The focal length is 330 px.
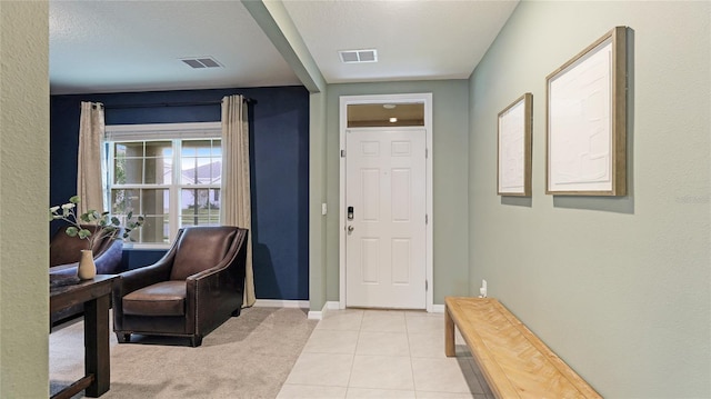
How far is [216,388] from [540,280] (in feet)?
6.93

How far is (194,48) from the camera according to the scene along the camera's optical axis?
2979 mm

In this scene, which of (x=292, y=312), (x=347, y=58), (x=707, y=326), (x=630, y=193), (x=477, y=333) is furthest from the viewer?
(x=292, y=312)

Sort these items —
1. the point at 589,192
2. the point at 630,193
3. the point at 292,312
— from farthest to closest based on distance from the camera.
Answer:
1. the point at 292,312
2. the point at 589,192
3. the point at 630,193

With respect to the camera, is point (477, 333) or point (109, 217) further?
point (109, 217)

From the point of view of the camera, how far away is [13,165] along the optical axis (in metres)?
0.62

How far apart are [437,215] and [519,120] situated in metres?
1.64

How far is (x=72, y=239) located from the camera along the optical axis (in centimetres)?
373

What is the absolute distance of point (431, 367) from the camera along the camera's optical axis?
2.41m

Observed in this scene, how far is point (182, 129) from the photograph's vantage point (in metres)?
4.00

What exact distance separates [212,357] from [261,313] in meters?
1.00

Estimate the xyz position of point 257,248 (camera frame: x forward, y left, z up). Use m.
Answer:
(3.89, 1.15, -0.57)

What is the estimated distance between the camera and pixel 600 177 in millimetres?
1281

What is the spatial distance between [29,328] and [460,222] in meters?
3.41

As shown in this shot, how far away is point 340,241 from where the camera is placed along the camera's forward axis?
12.0ft

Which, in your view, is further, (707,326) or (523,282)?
(523,282)

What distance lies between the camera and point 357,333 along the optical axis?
3010 millimetres

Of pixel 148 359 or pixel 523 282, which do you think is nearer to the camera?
pixel 523 282

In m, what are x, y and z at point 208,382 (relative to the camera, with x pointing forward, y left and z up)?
(2.23, 0.99, -1.23)

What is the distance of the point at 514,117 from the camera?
2178 mm

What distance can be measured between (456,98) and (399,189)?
3.74 feet

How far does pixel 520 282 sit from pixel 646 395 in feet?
3.43

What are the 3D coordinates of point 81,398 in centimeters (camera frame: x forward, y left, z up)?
(207, 171, -124)
